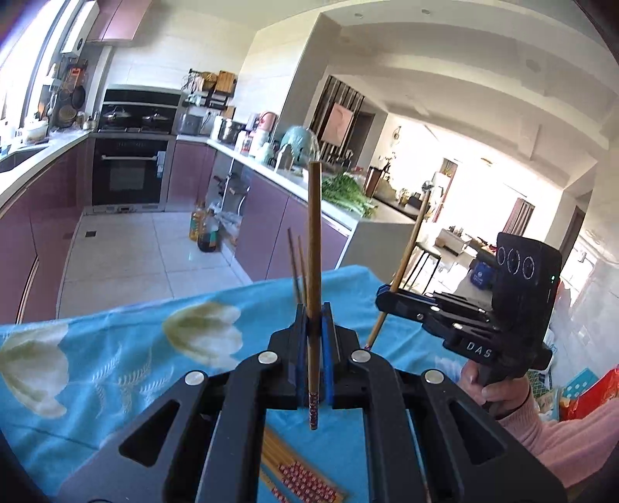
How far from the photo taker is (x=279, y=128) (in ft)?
5.70

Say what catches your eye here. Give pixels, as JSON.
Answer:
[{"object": "blue tablecloth", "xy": [116, 348]}]

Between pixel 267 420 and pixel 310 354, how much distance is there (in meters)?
0.21

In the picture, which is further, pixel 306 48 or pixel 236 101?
pixel 236 101

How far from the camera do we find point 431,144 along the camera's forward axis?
518.3 cm

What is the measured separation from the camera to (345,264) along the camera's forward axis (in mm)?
953

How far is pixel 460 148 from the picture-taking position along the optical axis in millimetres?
4713

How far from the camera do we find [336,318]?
45.8 cm

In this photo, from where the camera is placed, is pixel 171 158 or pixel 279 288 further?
pixel 171 158

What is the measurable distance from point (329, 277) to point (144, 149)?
2149 mm

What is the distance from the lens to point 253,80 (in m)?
2.00

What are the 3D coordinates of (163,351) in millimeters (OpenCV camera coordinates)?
(-202, 138, 257)

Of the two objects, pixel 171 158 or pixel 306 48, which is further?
pixel 171 158

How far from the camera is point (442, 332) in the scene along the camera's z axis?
0.15 metres

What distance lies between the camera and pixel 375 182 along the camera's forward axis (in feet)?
4.25

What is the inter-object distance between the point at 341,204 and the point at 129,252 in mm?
1565

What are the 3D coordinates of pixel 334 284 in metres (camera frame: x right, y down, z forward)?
(0.053, 0.083, 0.554)

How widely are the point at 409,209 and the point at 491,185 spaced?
13.342 ft
